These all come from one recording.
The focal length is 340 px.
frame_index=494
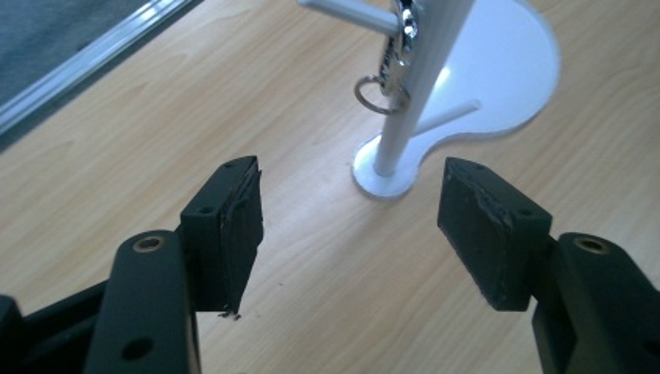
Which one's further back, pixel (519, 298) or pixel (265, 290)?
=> That would be pixel (265, 290).
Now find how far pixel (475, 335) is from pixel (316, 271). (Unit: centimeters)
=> Looks like 14.3 centimeters.
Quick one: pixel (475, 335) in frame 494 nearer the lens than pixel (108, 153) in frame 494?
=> Yes
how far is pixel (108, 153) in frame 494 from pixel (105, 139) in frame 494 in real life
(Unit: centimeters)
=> Looks like 1.6 centimeters.
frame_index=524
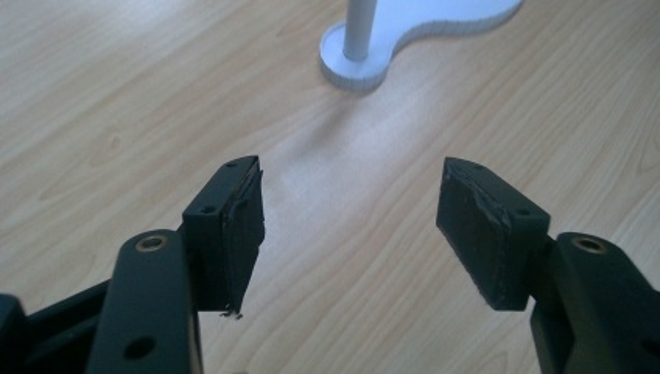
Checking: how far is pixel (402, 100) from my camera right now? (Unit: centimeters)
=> Depth: 27.5 centimeters.
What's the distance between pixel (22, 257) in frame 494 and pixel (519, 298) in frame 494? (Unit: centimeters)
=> About 40.0 centimeters apart.
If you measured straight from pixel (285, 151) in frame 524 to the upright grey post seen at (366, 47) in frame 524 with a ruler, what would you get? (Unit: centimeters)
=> Just about 10.3 centimeters.
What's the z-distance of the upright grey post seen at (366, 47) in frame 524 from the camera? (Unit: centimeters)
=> Close to 26.2 centimeters.
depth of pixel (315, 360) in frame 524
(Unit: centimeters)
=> It's roughly 21.3 centimeters from the lens.
